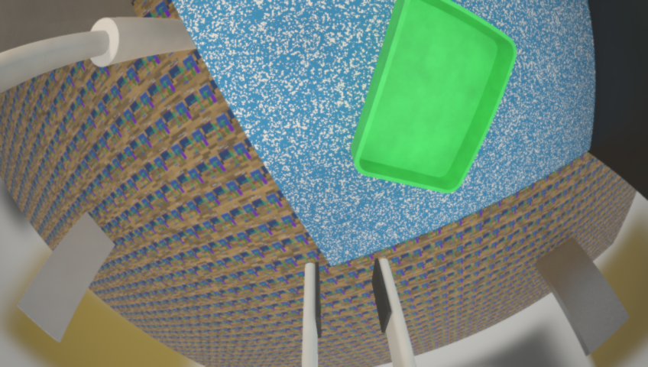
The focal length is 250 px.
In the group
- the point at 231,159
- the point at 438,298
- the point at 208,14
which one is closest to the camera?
the point at 208,14

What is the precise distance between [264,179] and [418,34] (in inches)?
48.35

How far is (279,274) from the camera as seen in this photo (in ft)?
6.19

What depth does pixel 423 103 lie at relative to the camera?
0.36 metres

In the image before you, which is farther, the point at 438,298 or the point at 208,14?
the point at 438,298

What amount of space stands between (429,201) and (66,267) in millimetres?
2495

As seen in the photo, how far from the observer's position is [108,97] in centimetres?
105.7

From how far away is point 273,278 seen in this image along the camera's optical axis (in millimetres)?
1920

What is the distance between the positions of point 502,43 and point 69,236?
2.73 metres

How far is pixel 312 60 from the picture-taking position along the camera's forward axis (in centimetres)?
32.6

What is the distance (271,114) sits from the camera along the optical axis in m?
0.37

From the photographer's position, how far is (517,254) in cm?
198.4

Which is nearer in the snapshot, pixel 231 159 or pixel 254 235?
pixel 231 159

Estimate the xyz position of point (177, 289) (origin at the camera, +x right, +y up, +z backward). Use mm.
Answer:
(-1502, -1086, -2067)

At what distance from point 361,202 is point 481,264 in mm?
2253

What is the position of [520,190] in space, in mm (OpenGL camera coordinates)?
(1568, -58, -1533)

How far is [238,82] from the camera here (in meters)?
0.34
